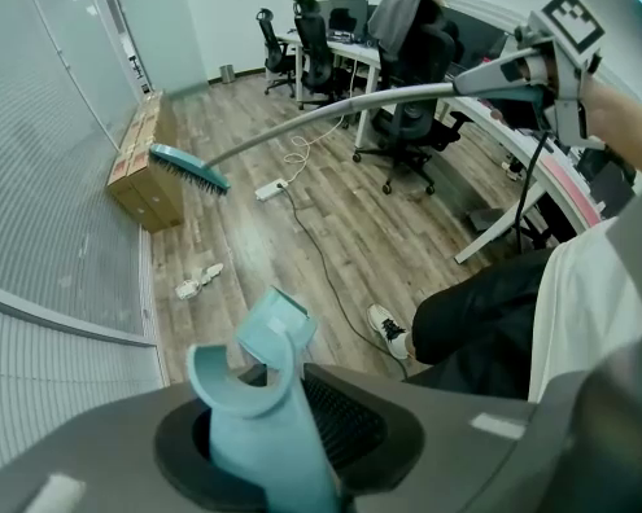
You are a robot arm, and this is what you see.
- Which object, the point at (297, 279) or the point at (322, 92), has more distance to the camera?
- the point at (322, 92)
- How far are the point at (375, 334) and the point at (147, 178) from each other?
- 139.0 centimetres
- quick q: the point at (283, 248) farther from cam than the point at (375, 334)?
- yes
